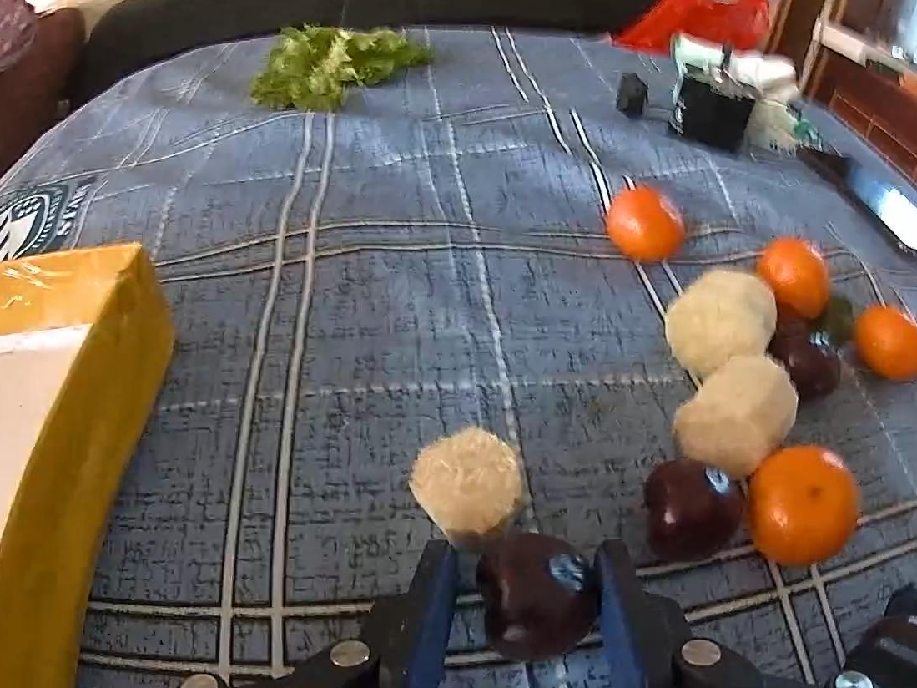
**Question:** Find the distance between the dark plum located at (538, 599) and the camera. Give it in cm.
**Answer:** 10.6 cm

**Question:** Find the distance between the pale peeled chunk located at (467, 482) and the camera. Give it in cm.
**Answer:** 12.6 cm

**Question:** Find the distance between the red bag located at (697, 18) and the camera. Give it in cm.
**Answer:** 79.8 cm

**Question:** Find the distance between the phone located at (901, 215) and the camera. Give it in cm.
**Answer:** 30.4 cm

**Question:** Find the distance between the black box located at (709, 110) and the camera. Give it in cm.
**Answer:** 29.1 cm

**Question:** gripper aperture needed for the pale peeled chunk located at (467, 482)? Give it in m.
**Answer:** 0.027 m

